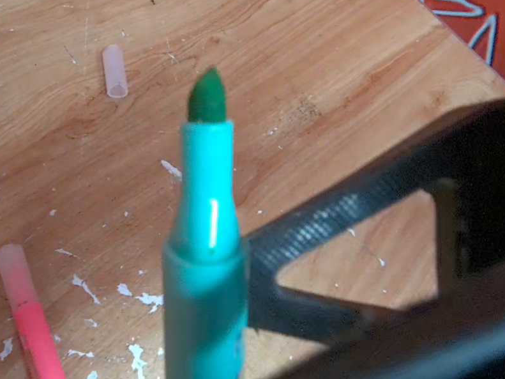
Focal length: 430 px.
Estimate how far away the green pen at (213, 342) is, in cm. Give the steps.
Real size ≈ 1.3 cm
Endpoints: (165, 342), (242, 342)
Size in the image = 242 − 165 = 77 px
Depth = focal length × real size / size in the image = 430 × 1.3 / 77 = 7.3 cm
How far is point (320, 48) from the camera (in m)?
0.413
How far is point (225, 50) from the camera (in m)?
0.379
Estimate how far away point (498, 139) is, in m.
0.101
